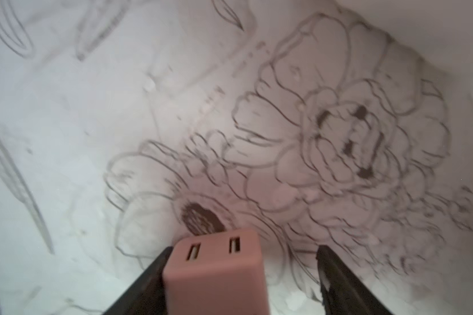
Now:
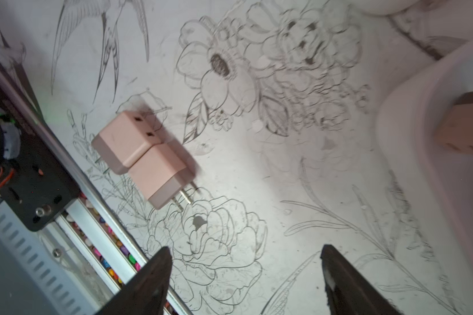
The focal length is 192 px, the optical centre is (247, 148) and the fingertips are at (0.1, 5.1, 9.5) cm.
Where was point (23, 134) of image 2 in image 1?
out of view
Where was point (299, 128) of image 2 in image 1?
[367, 282]
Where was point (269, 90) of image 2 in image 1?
[304, 239]
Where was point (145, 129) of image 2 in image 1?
out of view
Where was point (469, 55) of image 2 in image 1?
out of view
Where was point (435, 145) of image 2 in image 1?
out of view
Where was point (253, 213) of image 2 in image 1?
out of view
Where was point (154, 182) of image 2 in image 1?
out of view
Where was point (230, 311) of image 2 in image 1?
out of view
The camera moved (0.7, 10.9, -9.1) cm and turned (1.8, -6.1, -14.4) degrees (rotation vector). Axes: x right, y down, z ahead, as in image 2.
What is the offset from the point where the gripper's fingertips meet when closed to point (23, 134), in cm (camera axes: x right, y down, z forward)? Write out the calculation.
Same point in image 1: out of view, so can't triangulate
Depth by eye ≈ 19.9 cm
Right of the camera = (x − centre x) × depth / focal length = (23 − 247) × 19.9 / 192 = -23.2 cm
Down from the camera = (y − centre y) × depth / focal length = (134 − 148) × 19.9 / 192 = -1.5 cm
From the fingertips = (right, down, depth) − fingertips = (-23.2, -1.5, 19.9) − (0.1, 5.1, 9.5) = (-23.3, -6.6, 10.4) cm
Is that point where the fingertips would close? no
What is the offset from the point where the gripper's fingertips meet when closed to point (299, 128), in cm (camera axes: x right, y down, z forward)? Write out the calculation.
Same point in image 1: (367, 282)
Lens distortion: small
Corrected for the turn = (367, 282) rotated by (-1.8, 6.1, 14.4) degrees = (358, 332)
Disparity in y = 332 − 128 = 204 px
Pixels from centre = 332 − 148 = 184 px
Depth = (focal length × move down − pixels from centre × move ahead) / disparity = (192 × 10.9 − 184 × (-9.1)) / 204 = (2092.8 − (-1674.4)) / 204 = 3767.2 / 204 = 18.5 cm
Right of the camera = (x − centre x) × depth / focal length = (299 − 247) × 18.5 / 192 = 5.0 cm
Down from the camera = (y − centre y) × depth / focal length = (128 − 148) × 18.5 / 192 = -1.9 cm
From the fingertips = (right, down, depth) − fingertips = (5.0, -1.9, 18.5) − (0.1, 5.1, 9.5) = (4.9, -7.0, 9.0) cm
Is that point where the fingertips would close? no
